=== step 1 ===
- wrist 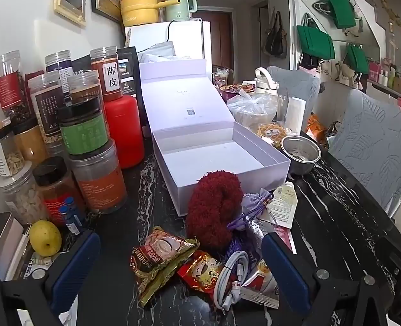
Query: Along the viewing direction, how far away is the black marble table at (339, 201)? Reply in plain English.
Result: 32.5 cm from the camera.
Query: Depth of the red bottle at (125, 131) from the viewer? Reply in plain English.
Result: The camera is 38.1 cm from the red bottle at (125, 131).
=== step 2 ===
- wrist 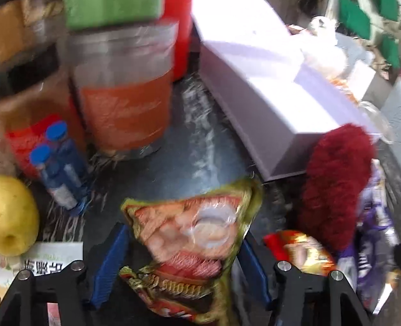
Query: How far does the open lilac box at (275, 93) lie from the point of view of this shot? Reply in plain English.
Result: The depth is 29.9 cm.
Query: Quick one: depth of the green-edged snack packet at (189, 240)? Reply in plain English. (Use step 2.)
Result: Looks like 8.5 cm.
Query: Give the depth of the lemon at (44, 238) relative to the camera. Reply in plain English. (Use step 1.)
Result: Somewhere near 19.3 cm.
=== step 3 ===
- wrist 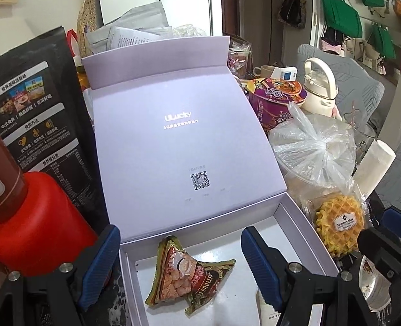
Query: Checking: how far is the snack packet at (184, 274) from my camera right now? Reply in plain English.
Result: Looks like 17.0 cm.
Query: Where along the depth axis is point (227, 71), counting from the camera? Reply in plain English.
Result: About 29.8 cm from the camera.
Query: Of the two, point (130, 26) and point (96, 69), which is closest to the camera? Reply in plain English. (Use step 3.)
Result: It's point (96, 69).
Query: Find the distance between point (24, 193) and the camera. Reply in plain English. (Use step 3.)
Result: Somewhere near 11.1 cm.
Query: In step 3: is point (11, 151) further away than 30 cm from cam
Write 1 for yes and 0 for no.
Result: 0
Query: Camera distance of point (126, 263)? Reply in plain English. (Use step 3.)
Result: About 18.3 cm from the camera.
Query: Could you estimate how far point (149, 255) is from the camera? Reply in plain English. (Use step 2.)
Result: 11.8 cm or so.
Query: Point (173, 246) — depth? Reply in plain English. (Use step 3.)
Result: It's 19.0 cm away.
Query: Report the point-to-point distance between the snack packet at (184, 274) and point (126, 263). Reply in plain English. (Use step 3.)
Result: It comes to 6.8 cm.
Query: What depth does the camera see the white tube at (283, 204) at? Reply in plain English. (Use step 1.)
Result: Roughly 29.5 cm.
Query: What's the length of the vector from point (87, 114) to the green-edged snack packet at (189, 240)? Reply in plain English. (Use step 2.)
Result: My estimate is 11.9 cm.
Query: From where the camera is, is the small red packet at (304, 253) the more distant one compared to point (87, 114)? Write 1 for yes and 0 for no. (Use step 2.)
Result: 0
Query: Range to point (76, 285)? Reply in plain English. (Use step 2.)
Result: Somewhere near 5.3 cm.
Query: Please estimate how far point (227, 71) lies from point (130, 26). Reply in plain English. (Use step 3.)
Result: Around 23.9 cm, point to point.
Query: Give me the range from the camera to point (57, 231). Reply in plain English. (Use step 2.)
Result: That's 11.2 cm.
